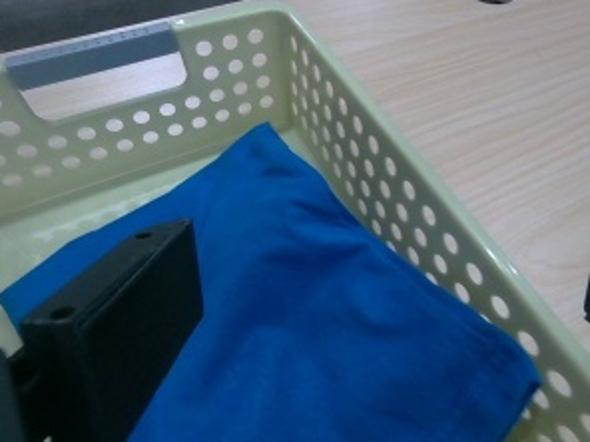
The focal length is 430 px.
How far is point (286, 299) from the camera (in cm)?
19.0
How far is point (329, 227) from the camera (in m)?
0.19
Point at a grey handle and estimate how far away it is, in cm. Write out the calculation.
Location: (96, 52)
Edges: (88, 40), (96, 72)
Span in the image = √((96 − 88)² + (72 − 40)²) = 33 px
Actual span ≈ 1.6 cm
Depth = focal length × actual span ÷ span in the image = 430 × 1.6 ÷ 33 = 20.8 cm
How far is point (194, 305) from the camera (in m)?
0.09
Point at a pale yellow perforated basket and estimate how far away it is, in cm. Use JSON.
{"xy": [415, 212], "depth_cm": 18.5}
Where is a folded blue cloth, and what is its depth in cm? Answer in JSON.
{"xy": [325, 313], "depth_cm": 18.9}
